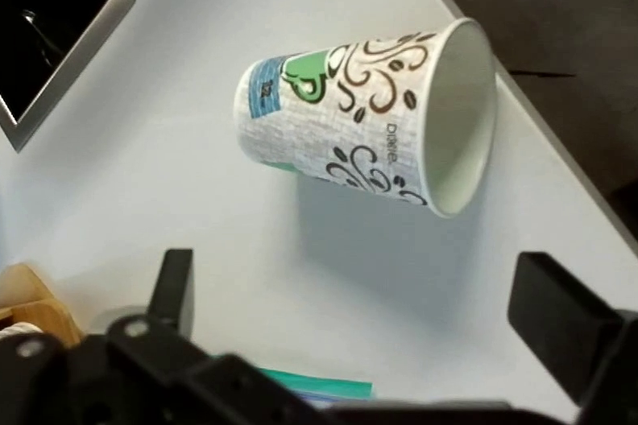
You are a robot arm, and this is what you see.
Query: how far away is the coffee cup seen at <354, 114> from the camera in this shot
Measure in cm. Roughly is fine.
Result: 26cm
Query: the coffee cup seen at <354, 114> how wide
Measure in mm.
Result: 72mm
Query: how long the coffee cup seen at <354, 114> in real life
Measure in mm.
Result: 125mm
